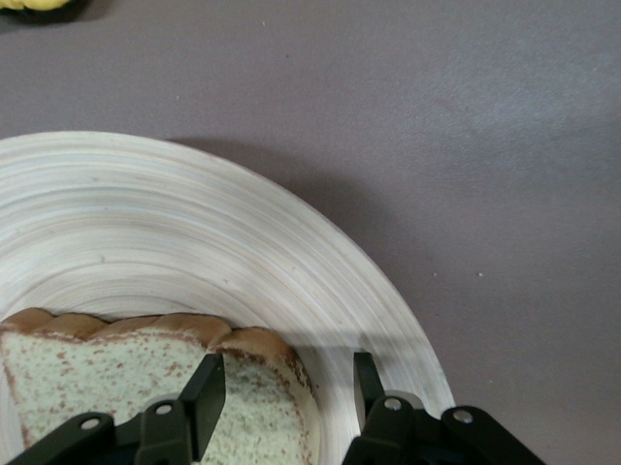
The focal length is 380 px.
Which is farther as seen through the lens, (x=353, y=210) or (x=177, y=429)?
(x=353, y=210)

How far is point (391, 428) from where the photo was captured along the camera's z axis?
0.330 feet

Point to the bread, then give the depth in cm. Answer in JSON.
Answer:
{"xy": [147, 387], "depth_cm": 16.2}

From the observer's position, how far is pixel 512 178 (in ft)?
0.545

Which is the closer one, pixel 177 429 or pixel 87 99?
pixel 177 429

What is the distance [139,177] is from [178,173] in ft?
0.052

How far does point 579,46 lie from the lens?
0.507 feet

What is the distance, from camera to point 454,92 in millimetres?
161

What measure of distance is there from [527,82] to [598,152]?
44mm

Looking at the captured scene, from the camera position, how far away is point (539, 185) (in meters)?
0.166

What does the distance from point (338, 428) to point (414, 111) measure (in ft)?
0.475

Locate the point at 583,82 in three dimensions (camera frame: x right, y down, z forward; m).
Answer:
(0.114, -0.064, 0.157)

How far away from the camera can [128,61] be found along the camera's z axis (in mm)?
169

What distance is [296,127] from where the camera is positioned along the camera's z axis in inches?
6.66

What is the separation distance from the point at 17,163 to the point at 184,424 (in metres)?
0.112

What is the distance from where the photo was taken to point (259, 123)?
170 mm

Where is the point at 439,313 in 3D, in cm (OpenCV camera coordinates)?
(6.1, 3.8, 18.0)

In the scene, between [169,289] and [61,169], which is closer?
[61,169]
